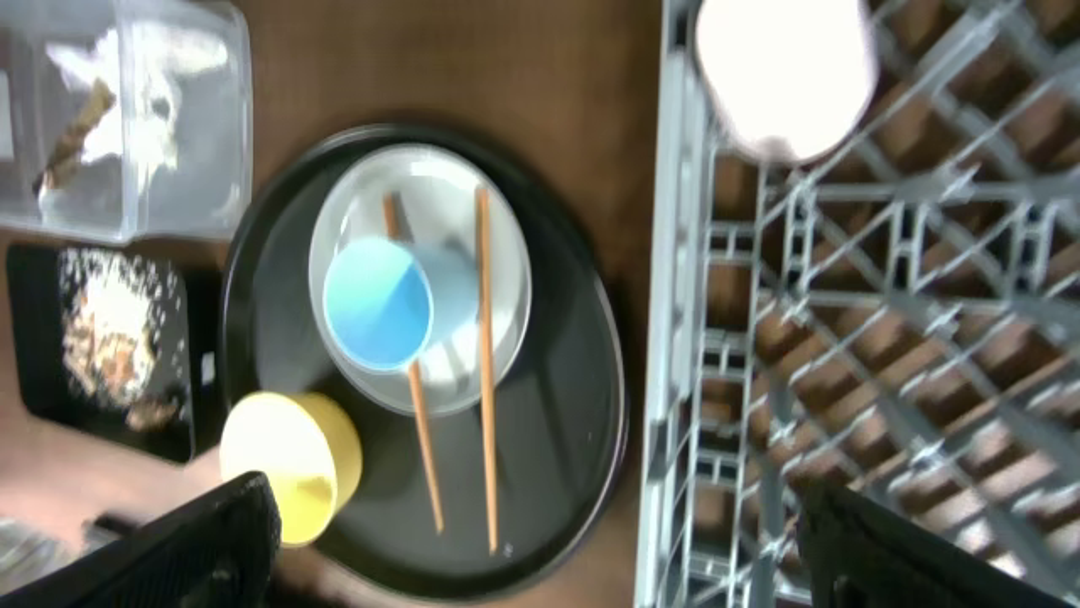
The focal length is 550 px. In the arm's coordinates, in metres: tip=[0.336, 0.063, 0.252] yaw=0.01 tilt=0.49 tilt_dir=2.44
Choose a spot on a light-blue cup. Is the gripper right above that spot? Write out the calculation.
Light-blue cup: pixel (399, 287)
Spot straight below the gripper: (675, 341)
Offset right in the picture ≈ -0.164 m
Offset up in the picture ≈ 0.018 m
Picture right, in the arm's axes = (cos(yaw), sin(yaw)) = (cos(0.01), sin(0.01)) = (1.000, 0.010)
Picture up, in the arm's axes = (-sin(yaw), cos(yaw)) = (-0.010, 1.000)
Move = offset right × picture right + offset up × picture up = -0.164 × (1.000, 0.010) + 0.018 × (-0.010, 1.000) = (-0.164, 0.016) m
Target = tip + move = (0.336, 0.063) + (-0.164, 0.016) = (0.172, 0.079) m
Length of the move = √((-0.164)² + 0.016²) = 0.165 m
Lined up (within 0.02 m)? 0.165 ≥ 0.02, so no
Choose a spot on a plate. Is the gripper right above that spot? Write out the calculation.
Plate: pixel (422, 171)
Spot straight below the gripper: (675, 341)
Offset right in the picture ≈ -0.190 m
Offset up in the picture ≈ 0.094 m
Picture right, in the arm's axes = (cos(yaw), sin(yaw)) = (cos(0.01), sin(0.01)) = (1.000, 0.010)
Picture up, in the arm's axes = (-sin(yaw), cos(yaw)) = (-0.010, 1.000)
Move = offset right × picture right + offset up × picture up = -0.190 × (1.000, 0.010) + 0.094 × (-0.010, 1.000) = (-0.191, 0.092) m
Target = tip + move = (0.336, 0.063) + (-0.191, 0.092) = (0.145, 0.155) m
Length of the move = √((-0.191)² + 0.092²) = 0.212 m
Lined up (within 0.02 m)? 0.212 ≥ 0.02, so no
